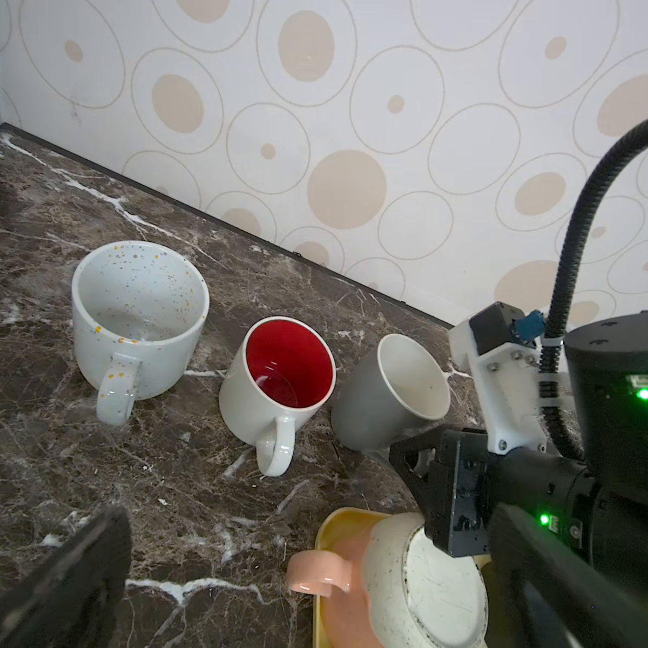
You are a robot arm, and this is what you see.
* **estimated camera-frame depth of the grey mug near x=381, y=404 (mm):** 311
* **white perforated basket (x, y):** can't see any white perforated basket
